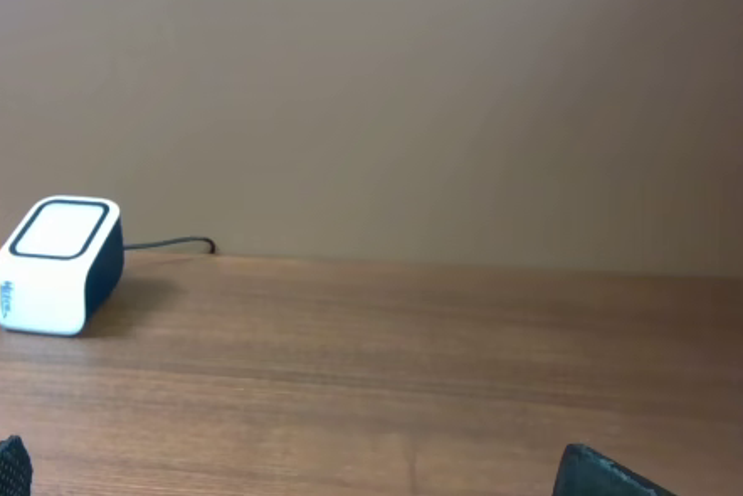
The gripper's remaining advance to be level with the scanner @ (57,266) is thirty-five centimetres.
